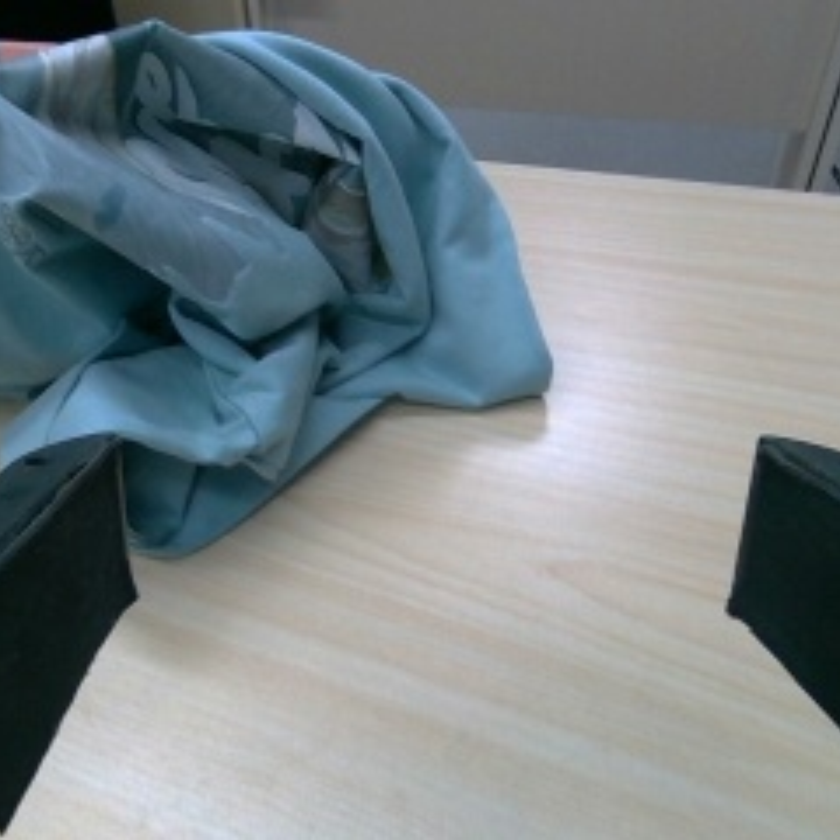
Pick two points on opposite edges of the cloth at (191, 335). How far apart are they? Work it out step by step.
Physical span ≈ 15.7 cm
Endpoints: (60, 46), (266, 498)
Apparent span = sqrt((266 - 60)^2 + (498 - 46)^2) = 497 px
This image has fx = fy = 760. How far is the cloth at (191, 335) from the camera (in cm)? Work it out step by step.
Distance = focal length * physical span / apparent span = 760 * 15.7 / 497 = 24.0 cm
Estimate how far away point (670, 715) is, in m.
0.202
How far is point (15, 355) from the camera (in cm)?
27.8
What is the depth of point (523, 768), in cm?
19.3
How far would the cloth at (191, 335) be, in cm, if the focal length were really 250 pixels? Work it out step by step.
Distance = focal length * physical span / apparent span = 250 * 15.7 / 497 = 7.9 cm
